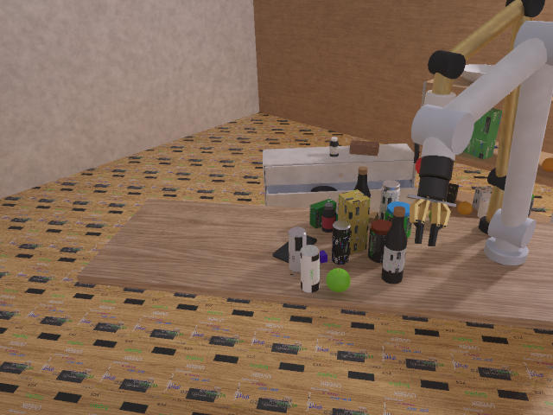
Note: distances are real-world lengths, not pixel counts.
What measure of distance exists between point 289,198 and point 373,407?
1026mm

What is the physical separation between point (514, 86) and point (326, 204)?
0.680m

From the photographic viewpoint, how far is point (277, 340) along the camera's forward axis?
1.947 m

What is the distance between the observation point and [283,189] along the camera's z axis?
243.2 cm

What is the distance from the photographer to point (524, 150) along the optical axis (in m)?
1.129

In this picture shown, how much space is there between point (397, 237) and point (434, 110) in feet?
1.231

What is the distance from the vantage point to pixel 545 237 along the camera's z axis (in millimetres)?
1440

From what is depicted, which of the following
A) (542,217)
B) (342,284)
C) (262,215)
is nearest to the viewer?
(342,284)

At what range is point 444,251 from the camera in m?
1.393

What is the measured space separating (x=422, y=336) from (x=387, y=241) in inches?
36.54

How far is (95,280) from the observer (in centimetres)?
134.6

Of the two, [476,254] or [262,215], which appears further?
[262,215]

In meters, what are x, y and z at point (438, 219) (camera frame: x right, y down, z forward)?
(0.346, 0.025, 0.939)

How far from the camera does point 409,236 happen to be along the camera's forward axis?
57.50 inches

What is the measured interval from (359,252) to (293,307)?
0.820 m

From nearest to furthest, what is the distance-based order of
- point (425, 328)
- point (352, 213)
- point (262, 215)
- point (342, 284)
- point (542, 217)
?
1. point (342, 284)
2. point (352, 213)
3. point (262, 215)
4. point (425, 328)
5. point (542, 217)

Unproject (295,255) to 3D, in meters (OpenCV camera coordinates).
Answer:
(0.057, 0.141, 1.289)

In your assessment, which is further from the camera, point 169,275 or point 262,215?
point 262,215

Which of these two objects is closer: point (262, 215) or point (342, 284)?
point (342, 284)

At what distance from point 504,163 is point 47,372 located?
1.916 metres

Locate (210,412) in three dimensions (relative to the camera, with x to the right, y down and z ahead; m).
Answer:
(-0.247, 0.768, 1.642)

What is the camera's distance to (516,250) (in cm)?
131.6

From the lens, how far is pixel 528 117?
1077mm
